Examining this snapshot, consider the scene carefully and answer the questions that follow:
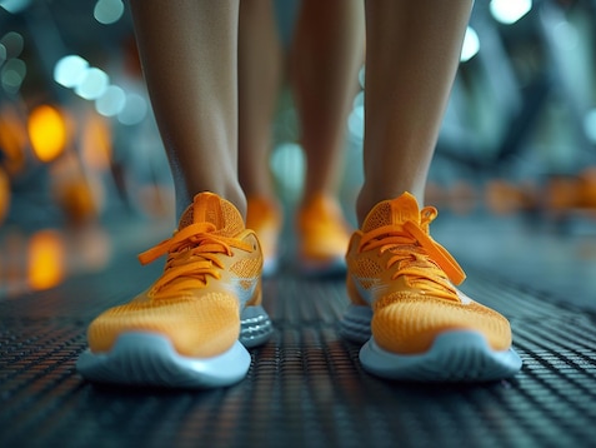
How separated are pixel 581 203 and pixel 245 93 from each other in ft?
9.91

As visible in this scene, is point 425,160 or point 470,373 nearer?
point 470,373

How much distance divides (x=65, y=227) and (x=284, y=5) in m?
2.32

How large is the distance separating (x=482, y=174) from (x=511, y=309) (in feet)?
10.6

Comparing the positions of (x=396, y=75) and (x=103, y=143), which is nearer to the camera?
(x=396, y=75)

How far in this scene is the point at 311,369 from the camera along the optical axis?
27.3 inches

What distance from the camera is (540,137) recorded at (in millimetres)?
9751

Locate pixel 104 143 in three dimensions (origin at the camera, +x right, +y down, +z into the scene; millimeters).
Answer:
(-1696, -706, 5580)

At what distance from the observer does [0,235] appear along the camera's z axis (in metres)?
2.74

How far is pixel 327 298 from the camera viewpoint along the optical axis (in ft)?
3.90

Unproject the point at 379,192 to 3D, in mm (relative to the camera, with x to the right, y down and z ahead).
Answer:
(100, -39, 786)

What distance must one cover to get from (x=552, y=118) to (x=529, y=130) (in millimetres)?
6709

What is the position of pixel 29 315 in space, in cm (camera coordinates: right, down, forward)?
(-42, 14, 100)

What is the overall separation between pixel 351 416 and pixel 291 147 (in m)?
4.63

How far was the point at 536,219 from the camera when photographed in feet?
14.4

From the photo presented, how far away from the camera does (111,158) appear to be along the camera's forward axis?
539 centimetres

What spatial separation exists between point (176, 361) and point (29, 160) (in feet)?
9.99

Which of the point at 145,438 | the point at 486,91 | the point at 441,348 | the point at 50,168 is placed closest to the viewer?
the point at 145,438

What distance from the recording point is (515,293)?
1.28 meters

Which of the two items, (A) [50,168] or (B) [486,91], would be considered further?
(B) [486,91]

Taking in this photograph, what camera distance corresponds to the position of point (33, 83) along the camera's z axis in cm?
982

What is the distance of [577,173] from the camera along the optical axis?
3.98m

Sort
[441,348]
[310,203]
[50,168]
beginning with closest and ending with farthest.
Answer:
[441,348] < [310,203] < [50,168]
